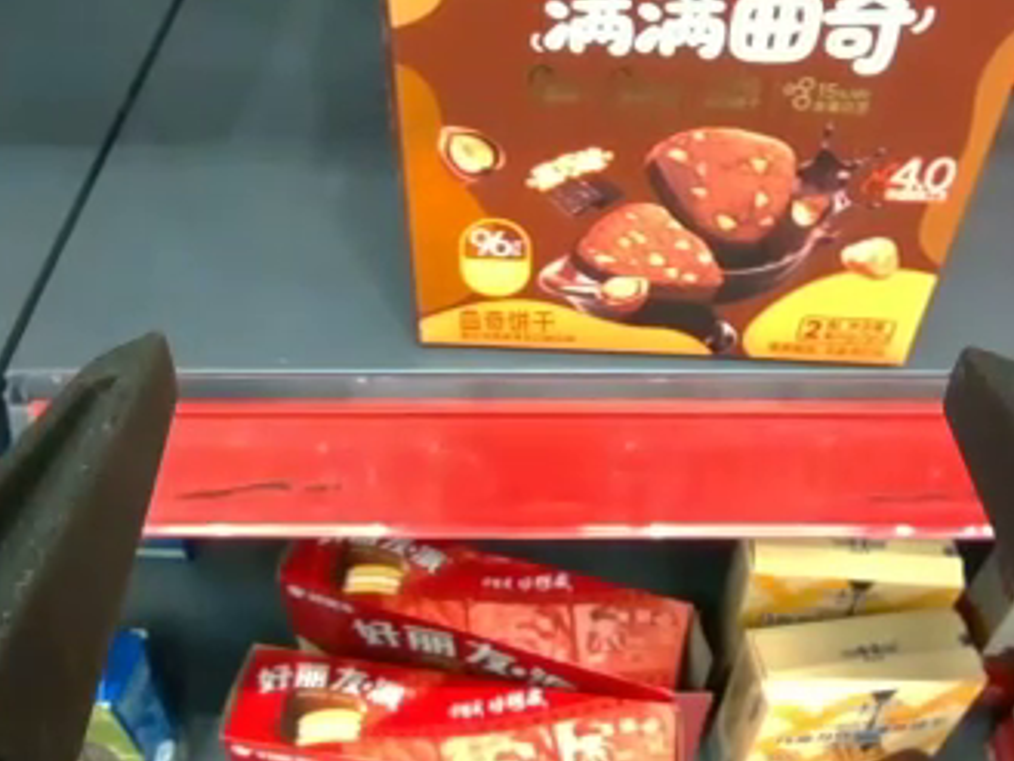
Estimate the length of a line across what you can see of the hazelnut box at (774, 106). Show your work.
True size ≈ 13.0 cm
Edges: (396, 106), (1003, 106)
Apparent size = 1003 - 396 = 607 px
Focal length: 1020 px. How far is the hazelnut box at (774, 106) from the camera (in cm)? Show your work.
Depth = focal length · true size / apparent size = 1020 · 13.0 / 607 = 21.8 cm
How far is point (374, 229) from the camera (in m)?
0.329
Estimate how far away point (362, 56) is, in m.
0.407
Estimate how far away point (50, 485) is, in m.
0.094
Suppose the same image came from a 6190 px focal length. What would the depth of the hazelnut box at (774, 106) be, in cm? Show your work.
Depth = focal length · true size / apparent size = 6190 · 13.0 / 607 = 132.6 cm
